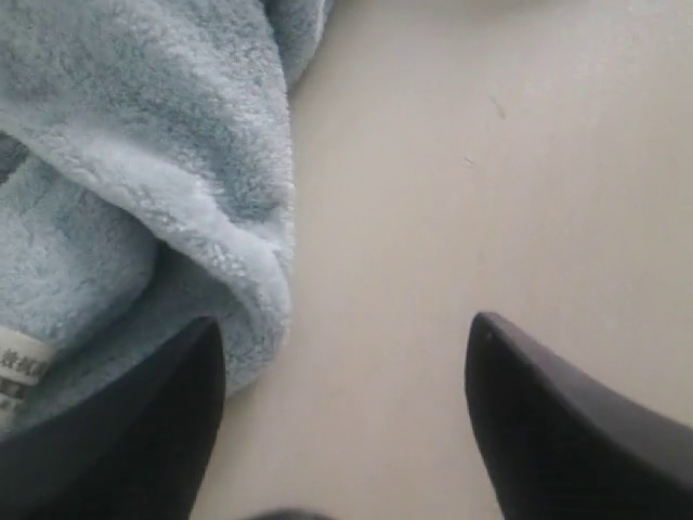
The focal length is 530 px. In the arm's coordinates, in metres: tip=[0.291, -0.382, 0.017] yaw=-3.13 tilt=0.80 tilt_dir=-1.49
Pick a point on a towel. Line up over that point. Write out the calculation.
Towel: at (147, 186)
Going straight down, the gripper lands at: (358, 403)
Gap right in the picture ≈ -0.053 m
Gap up in the picture ≈ 0.050 m
Picture right, in the arm's axes = (cos(yaw), sin(yaw)) = (cos(-3.13), sin(-3.13)) = (-1.000, -0.012)
Picture up, in the arm's axes = (-sin(yaw), cos(yaw)) = (0.012, -1.000)
Move = gap right × picture right + gap up × picture up = -0.053 × (-1.000, -0.012) + 0.050 × (0.012, -1.000) = (0.054, -0.049) m
New position = tip + move = (0.291, -0.382) + (0.054, -0.049) = (0.345, -0.431) m
Length of the move = √(0.054² + (-0.049)²) = 0.073 m
Already lined up (within 0.02 m)? 0.073 ≥ 0.02, so no
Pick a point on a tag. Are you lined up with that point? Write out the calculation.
Tag: at (25, 356)
Going straight down, the gripper lands at: (358, 403)
Gap right in the picture ≈ -0.079 m
Gap up in the picture ≈ 0.007 m
Picture right, in the arm's axes = (cos(yaw), sin(yaw)) = (cos(-3.13), sin(-3.13)) = (-1.000, -0.012)
Picture up, in the arm's axes = (-sin(yaw), cos(yaw)) = (0.012, -1.000)
Move = gap right × picture right + gap up × picture up = -0.079 × (-1.000, -0.012) + 0.007 × (0.012, -1.000) = (0.079, -0.006) m
New position = tip + move = (0.291, -0.382) + (0.079, -0.006) = (0.370, -0.388) m
Length of the move = √(0.079² + (-0.006)²) = 0.079 m
Lined up (within 0.02 m)? 0.079 ≥ 0.02, so no
